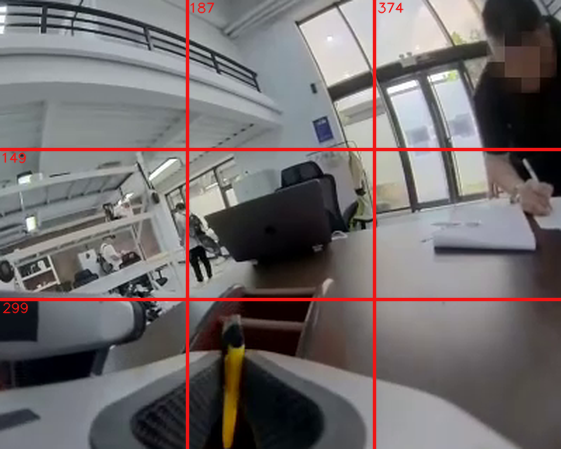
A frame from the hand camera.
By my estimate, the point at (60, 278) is 3.40 metres from the camera.
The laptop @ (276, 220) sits 0.53 metres from the camera.
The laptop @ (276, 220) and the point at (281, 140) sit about 3.99 metres from each other.
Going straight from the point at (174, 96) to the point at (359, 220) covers 2.12 metres.
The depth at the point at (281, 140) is 4.16 metres.
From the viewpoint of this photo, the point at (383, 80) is 3.47 metres away.
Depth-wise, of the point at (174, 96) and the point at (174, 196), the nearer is the point at (174, 96).
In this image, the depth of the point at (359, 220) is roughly 1.51 metres.
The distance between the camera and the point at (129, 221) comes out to 1.38 metres.
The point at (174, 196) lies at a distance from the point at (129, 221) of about 4.91 metres.
